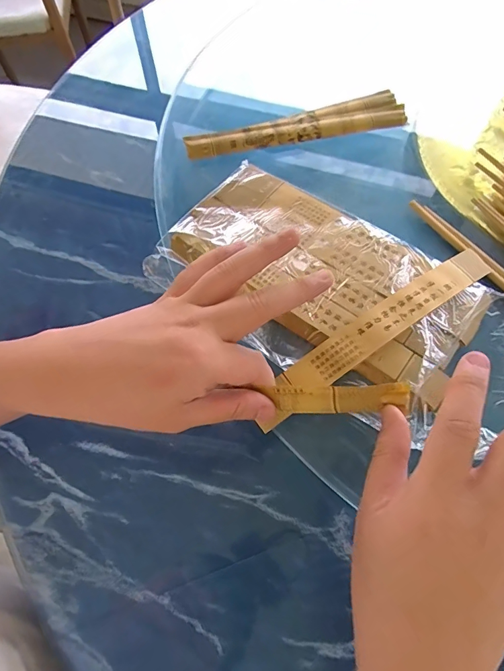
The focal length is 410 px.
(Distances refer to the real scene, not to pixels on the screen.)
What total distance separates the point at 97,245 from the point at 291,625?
0.394 metres

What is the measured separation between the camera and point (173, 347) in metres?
0.229

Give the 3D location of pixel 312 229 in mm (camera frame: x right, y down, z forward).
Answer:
(57, -100, 387)

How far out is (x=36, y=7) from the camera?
3.903 feet

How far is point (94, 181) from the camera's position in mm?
495

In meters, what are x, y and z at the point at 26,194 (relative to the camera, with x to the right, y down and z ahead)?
(-0.266, -0.166, 0.484)

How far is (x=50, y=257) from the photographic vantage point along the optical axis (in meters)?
0.443

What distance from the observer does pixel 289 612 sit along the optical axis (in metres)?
0.300

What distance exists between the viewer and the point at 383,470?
0.233 m

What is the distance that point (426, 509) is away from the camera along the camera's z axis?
19.7cm

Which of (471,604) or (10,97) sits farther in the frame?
(10,97)

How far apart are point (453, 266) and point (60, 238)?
0.402 m

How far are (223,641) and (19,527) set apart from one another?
180 millimetres

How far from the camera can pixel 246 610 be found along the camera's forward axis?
301 millimetres

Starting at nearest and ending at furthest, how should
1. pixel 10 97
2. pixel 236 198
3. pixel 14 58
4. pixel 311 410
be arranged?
pixel 311 410 < pixel 236 198 < pixel 10 97 < pixel 14 58

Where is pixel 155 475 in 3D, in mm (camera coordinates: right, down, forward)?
(-80, 117, 342)

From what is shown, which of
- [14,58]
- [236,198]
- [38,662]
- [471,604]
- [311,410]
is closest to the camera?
[471,604]

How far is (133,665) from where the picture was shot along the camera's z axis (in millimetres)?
286

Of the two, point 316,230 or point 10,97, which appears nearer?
point 316,230

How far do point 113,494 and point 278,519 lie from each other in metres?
0.136

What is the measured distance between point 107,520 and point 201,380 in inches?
6.94

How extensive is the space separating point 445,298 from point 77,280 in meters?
0.359

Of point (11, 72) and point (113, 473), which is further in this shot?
point (11, 72)
